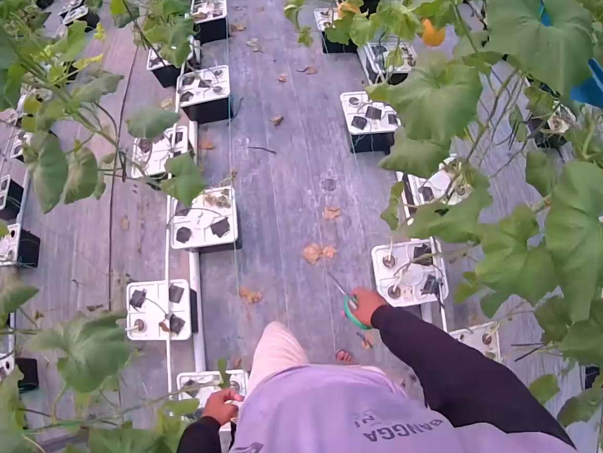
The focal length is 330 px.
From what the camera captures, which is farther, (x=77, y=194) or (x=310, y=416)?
(x=77, y=194)

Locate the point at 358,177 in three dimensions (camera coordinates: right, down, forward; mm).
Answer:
(294, -252, 1648)

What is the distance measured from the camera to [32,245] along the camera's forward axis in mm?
1598

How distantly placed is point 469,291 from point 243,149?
1.335 meters

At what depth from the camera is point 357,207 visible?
1.608 metres

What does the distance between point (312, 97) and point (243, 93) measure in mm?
419

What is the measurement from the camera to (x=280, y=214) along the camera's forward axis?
161.1cm

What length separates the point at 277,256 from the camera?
1539 mm

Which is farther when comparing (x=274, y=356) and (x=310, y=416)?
(x=274, y=356)

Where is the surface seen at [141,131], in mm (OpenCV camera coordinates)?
(-443, -276, 809)

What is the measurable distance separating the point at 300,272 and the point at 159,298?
0.652m

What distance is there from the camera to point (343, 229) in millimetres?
1569

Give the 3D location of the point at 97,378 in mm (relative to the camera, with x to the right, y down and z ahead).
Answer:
(-281, 213, 350)

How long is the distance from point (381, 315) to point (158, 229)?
1368mm

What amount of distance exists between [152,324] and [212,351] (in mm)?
320

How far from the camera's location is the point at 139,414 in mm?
833

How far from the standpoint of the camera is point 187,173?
3.255 feet

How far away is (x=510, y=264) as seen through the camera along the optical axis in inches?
18.48

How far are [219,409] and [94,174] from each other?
2.175 ft

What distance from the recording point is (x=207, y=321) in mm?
1442
